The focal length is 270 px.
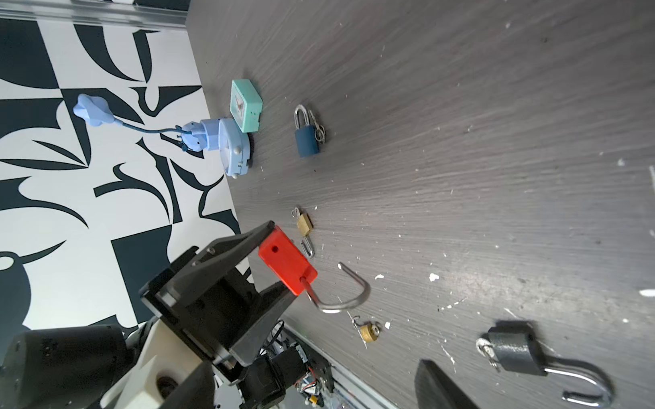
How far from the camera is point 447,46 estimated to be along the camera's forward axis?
8.24 inches

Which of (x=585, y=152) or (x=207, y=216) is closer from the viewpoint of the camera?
(x=585, y=152)

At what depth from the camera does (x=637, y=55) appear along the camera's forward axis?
0.141 meters

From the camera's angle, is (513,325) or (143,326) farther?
(143,326)

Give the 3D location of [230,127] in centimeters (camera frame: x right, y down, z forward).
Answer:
(-18.5, -13.4, 51.1)

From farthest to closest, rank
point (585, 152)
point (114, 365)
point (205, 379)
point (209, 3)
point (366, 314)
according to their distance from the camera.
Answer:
point (209, 3), point (366, 314), point (114, 365), point (585, 152), point (205, 379)

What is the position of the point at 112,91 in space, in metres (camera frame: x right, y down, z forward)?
(-0.518, -0.253, 0.646)

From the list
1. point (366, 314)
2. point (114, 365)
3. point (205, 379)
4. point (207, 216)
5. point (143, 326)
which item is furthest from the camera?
point (207, 216)

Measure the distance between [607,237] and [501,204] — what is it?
0.185 ft

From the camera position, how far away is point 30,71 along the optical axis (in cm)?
56.5

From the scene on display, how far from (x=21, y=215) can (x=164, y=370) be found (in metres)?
0.683

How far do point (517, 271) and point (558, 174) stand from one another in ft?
0.229

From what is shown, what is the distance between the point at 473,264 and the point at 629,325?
88 millimetres

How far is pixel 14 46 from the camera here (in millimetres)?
553

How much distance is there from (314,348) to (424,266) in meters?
0.349

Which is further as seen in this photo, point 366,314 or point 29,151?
point 29,151

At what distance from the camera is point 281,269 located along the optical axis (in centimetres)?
17.3

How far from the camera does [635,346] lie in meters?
0.160

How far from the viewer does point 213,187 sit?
2.526 feet

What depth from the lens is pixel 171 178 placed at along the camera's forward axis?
71.1cm

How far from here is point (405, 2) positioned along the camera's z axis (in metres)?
0.227

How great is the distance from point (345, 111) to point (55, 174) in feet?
2.215

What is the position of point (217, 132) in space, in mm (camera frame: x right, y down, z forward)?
(-241, -144, 588)
